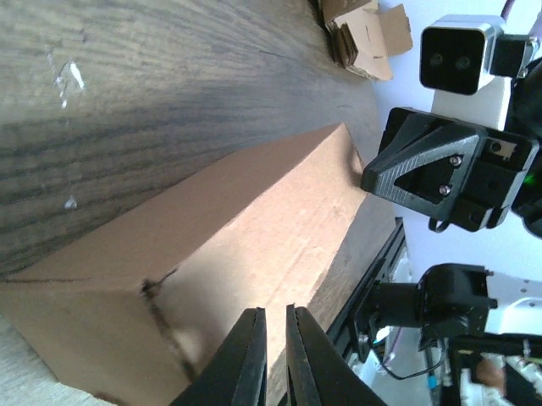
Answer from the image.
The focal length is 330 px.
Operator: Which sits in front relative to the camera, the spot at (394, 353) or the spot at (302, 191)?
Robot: the spot at (302, 191)
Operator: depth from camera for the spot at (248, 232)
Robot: 113 millimetres
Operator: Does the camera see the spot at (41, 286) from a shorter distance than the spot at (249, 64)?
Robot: yes
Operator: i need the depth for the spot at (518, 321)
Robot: 383 millimetres
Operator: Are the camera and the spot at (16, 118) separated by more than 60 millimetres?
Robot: yes
